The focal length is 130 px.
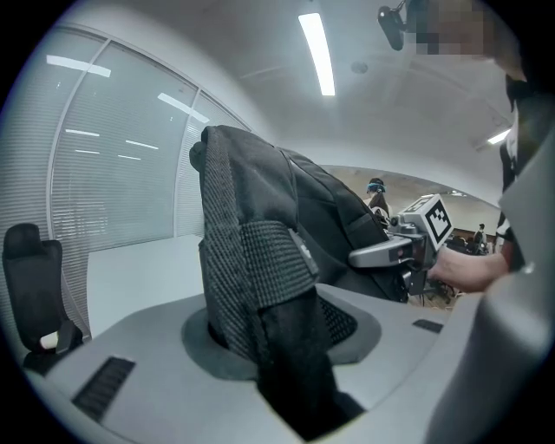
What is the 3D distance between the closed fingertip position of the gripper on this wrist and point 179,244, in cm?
126.5

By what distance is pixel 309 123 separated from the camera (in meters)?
2.56

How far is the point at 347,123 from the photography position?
7.334ft

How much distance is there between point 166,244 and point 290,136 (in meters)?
3.13

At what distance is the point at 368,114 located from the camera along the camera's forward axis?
199.4cm

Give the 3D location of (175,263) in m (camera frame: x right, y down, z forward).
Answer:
(-0.668, 0.271, 0.696)

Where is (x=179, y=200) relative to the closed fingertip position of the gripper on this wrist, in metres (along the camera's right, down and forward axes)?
(-1.008, -0.260, 1.007)

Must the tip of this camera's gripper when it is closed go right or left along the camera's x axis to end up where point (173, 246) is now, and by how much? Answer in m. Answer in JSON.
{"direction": "left", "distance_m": 0.890}

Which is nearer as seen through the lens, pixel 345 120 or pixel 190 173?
pixel 190 173

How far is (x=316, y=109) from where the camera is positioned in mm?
2439

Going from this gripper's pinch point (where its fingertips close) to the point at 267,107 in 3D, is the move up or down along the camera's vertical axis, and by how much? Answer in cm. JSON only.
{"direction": "up", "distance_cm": 238.1}

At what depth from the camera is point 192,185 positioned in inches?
48.26

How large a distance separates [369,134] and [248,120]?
7.830 feet

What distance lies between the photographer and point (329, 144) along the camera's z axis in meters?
2.45

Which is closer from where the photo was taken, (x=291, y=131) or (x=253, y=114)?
(x=253, y=114)

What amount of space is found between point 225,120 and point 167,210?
4.418 feet

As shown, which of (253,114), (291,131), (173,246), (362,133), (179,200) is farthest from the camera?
(291,131)

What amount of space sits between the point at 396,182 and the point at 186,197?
3606 millimetres

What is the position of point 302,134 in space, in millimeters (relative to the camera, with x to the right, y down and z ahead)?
(529, -1983, 2655)

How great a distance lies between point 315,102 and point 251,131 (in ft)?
5.72

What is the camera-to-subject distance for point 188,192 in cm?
120.5

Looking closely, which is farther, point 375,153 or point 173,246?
point 375,153

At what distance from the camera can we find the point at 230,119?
147.7 cm

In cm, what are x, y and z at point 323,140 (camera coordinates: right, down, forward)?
(96.6, -173.8, 248.4)

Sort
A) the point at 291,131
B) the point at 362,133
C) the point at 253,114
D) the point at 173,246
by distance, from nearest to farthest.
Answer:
the point at 173,246
the point at 253,114
the point at 362,133
the point at 291,131

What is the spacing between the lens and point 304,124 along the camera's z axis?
8.546 feet

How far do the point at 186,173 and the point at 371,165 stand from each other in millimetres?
3022
